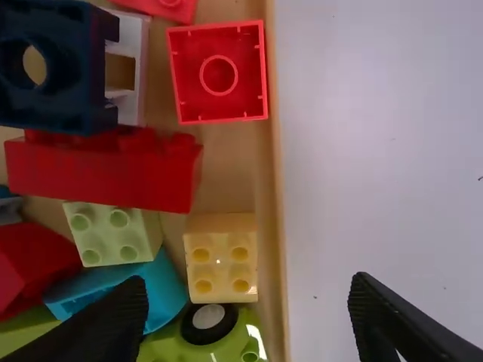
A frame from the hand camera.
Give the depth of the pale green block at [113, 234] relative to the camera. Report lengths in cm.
Maybe 12 centimetres.
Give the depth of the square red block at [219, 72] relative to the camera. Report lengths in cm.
Maybe 10 centimetres.
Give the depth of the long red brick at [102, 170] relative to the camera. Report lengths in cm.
Maybe 10 centimetres.
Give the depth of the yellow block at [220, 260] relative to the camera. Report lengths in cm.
Maybe 13 centimetres.
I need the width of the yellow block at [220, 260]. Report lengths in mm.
About 31 millimetres.
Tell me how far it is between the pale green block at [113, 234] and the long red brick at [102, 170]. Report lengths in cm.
approx 3 centimetres
